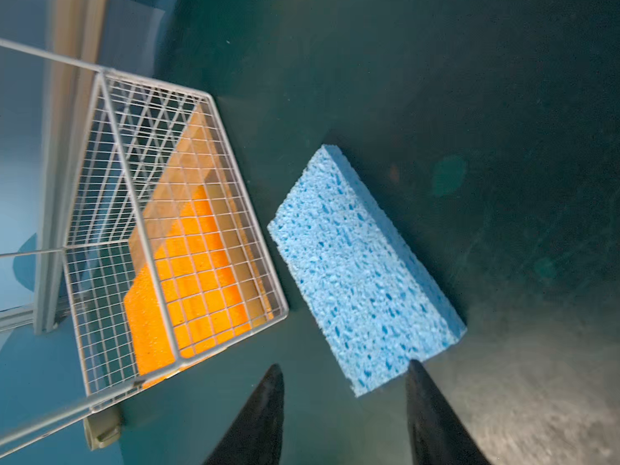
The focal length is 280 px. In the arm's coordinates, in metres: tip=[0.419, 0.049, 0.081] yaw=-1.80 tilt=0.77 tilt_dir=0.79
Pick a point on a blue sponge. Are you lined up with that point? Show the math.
Blue sponge: at (388, 319)
Spot straight below the gripper: (406, 319)
Gap right in the picture ≈ -0.010 m
Gap up in the picture ≈ -0.003 m
Picture right, in the arm's axes = (cos(yaw), sin(yaw)) = (cos(-1.80), sin(-1.80)) = (-0.227, -0.974)
Picture up, in the arm's axes = (-sin(yaw), cos(yaw)) = (0.974, -0.227)
Move = gap right × picture right + gap up × picture up = -0.010 × (-0.227, -0.974) + (-0.003) × (0.974, -0.227) = (-0.001, 0.010) m
Target = tip + move = (0.419, 0.049) + (-0.001, 0.010) = (0.418, 0.059) m
Distance to move = √((-0.001)² + 0.010²) = 0.010 m
Lined up (within 0.02 m)? 0.010 < 0.02, so yes
